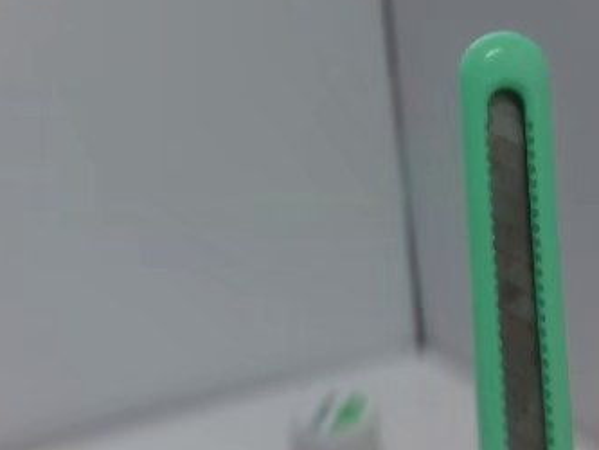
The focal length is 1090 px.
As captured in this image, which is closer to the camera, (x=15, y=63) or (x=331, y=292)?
(x=15, y=63)

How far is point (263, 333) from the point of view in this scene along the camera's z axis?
915 millimetres

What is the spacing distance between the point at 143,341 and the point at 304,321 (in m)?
0.141

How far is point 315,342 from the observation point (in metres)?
0.939

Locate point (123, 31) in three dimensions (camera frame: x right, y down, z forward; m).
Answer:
(-0.135, -0.148, 0.824)

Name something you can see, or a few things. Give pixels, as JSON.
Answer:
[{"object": "green knife", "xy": [509, 328]}]

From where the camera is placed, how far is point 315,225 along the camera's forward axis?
91.7 centimetres

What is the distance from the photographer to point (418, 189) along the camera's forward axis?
3.092 feet

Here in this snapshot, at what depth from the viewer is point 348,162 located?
91.9cm

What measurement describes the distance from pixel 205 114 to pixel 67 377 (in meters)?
0.233

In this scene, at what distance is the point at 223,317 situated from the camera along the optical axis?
89.7cm

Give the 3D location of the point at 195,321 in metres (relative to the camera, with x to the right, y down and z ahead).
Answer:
(-0.085, 0.078, 0.888)

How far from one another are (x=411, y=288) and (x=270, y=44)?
257mm

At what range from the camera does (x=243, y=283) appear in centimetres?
89.9

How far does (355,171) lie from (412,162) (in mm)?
53

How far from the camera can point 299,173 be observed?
0.903 metres
